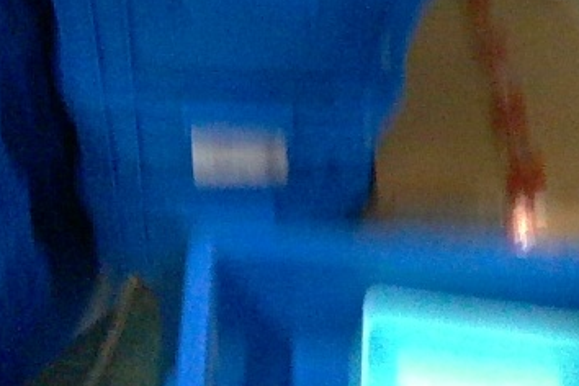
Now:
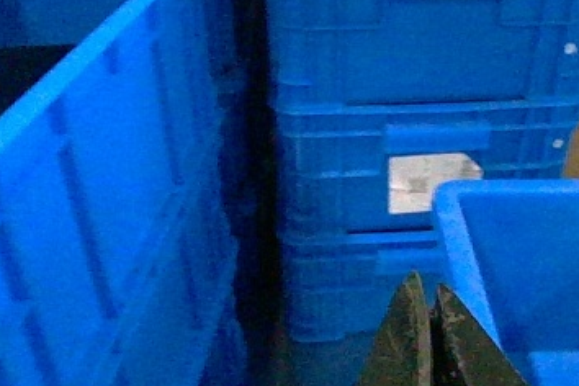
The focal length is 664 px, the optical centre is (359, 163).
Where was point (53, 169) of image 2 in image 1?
out of view
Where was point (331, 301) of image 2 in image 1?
[135, 238]
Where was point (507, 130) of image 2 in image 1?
[313, 118]
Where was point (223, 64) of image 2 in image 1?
[4, 19]
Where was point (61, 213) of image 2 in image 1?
out of view
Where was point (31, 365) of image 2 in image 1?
out of view
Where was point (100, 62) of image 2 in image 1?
out of view
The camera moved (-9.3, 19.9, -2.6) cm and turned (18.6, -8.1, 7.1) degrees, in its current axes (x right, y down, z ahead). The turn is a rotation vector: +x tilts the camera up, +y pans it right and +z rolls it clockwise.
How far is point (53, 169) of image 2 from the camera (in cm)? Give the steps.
In image 1: out of view, so can't triangulate
Depth by eye ≈ 30.4 cm
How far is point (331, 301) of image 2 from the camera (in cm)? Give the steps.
In image 1: (135, 238)
Lens distortion: small
Without the rotation = (135, 238) rotated by (-18.6, 8.1, -7.1) degrees = (244, 490)
Parallax in y = 490 - 301 = 189 px
Pixels from centre = 490 - 163 = 327 px
Depth = (focal length * move down - pixels from centre * move ahead) / parallax = (664 * 19.9 - 327 * (-2.6)) / 189 = (13213.6 - (-850.2)) / 189 = 14063.8 / 189 = 74.4 cm
